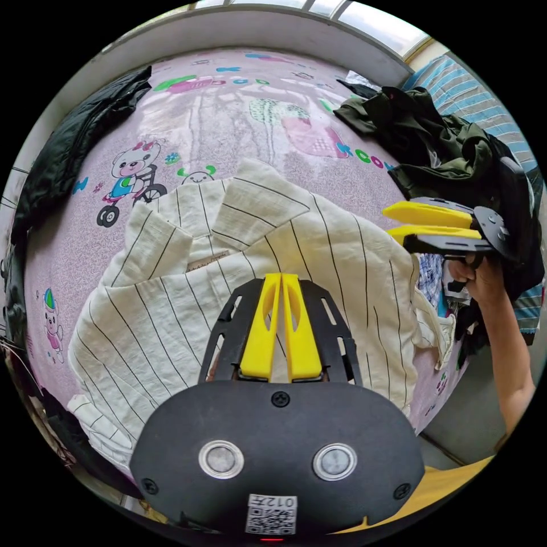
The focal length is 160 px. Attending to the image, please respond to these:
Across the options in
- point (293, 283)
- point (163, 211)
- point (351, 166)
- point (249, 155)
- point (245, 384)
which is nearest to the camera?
point (245, 384)

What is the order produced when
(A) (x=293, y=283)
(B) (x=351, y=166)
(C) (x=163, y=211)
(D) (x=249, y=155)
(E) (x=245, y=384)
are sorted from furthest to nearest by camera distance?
1. (B) (x=351, y=166)
2. (D) (x=249, y=155)
3. (C) (x=163, y=211)
4. (A) (x=293, y=283)
5. (E) (x=245, y=384)

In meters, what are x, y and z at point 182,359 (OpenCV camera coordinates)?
(-0.097, 0.084, 0.136)

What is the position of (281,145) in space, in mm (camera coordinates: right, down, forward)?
(9, -204, 196)

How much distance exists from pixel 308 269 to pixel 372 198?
193 mm

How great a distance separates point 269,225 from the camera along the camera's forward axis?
155 millimetres

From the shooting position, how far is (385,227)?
0.225 m

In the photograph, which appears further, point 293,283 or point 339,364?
point 293,283

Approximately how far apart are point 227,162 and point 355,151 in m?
0.252

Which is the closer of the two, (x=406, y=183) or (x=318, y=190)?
(x=318, y=190)

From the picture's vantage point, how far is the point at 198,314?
5.69 inches

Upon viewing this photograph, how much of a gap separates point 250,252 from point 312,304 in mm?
90

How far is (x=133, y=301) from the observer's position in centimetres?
11.6

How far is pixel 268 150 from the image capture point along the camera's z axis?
7.46 inches

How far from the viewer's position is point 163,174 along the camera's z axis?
155 mm

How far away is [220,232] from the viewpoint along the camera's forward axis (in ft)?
0.506

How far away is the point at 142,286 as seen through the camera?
12.1cm

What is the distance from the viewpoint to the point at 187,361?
0.138m

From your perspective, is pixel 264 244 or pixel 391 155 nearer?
pixel 264 244

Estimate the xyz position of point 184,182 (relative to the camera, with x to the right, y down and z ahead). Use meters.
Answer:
(-0.114, -0.118, 0.159)

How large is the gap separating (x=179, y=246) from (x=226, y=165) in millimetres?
126

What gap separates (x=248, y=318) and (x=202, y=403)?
48 millimetres

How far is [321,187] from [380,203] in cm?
12.6
